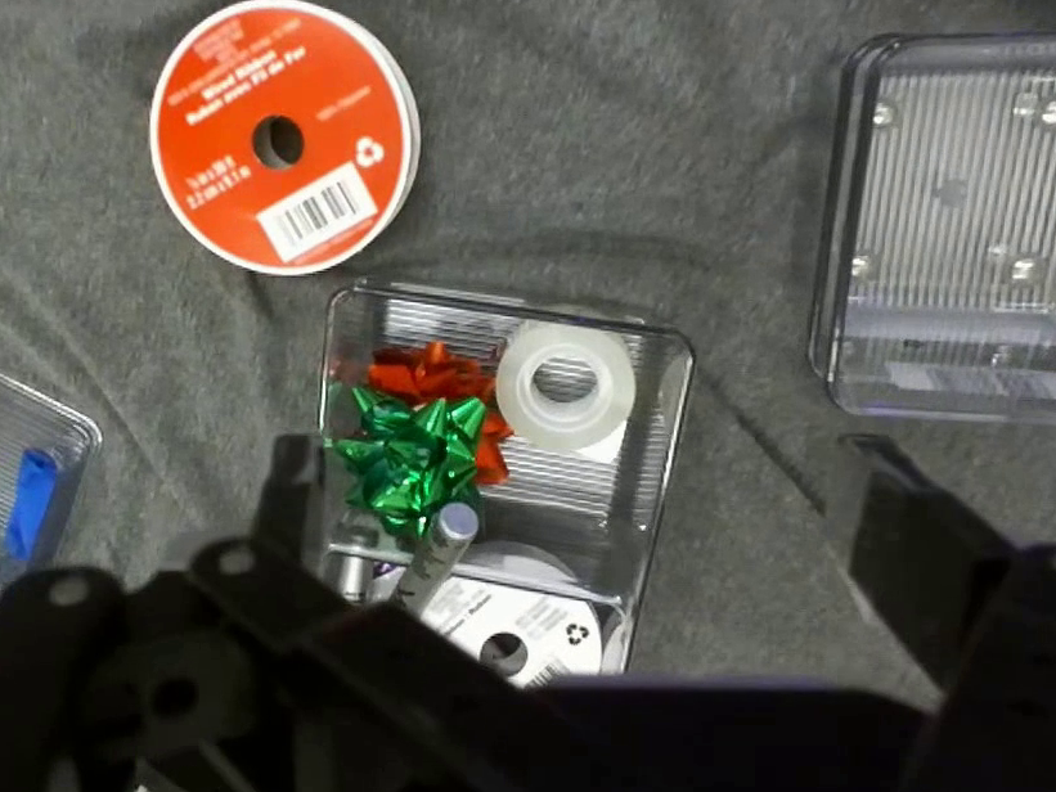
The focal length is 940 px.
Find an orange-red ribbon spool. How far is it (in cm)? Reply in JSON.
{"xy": [302, 115], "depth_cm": 34.8}
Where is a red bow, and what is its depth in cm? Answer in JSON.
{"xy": [425, 370], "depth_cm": 37.6}
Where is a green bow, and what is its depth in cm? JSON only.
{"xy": [412, 457], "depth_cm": 35.8}
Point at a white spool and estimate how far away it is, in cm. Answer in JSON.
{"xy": [553, 635], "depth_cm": 38.0}
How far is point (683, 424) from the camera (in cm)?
38.0
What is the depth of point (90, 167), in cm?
39.5
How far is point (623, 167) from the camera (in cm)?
35.4
